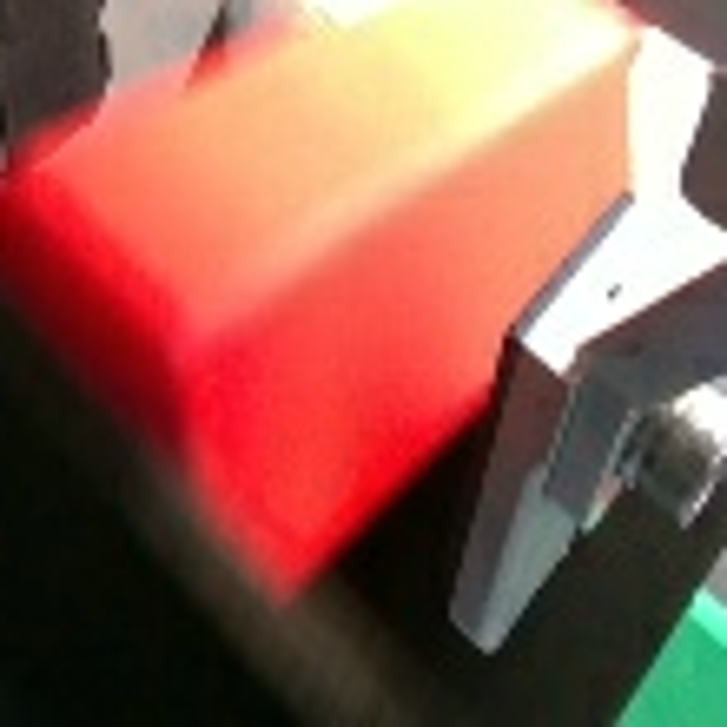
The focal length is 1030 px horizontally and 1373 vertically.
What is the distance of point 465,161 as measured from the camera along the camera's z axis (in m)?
0.133

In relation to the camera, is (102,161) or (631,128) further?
(631,128)

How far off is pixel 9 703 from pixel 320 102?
6.7cm

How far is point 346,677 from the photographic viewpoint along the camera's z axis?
0.276 ft

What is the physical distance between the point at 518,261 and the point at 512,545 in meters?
0.031

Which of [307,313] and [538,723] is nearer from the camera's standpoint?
[307,313]

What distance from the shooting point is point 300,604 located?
0.286ft

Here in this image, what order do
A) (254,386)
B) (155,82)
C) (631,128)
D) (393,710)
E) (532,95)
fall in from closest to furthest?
(393,710), (254,386), (532,95), (631,128), (155,82)

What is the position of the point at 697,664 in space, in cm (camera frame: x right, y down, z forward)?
(9.9, 6.9, 32.3)

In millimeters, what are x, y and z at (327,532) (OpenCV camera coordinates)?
(-4, 14, 117)

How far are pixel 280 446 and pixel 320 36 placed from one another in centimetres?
4.9

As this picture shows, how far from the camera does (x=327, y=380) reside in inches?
4.46

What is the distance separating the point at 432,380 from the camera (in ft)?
0.422

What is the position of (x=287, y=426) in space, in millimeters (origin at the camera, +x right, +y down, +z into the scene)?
(-8, 5, 109)

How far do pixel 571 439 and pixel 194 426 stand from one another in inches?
1.79

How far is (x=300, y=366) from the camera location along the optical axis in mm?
109

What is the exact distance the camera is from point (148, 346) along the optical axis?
10.0cm

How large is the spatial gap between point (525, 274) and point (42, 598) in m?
0.076

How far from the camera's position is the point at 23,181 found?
0.362 feet

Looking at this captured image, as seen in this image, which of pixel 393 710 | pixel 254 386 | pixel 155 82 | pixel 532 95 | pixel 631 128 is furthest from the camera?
pixel 155 82

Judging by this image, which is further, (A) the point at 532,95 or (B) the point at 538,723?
(B) the point at 538,723

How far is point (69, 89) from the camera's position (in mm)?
162
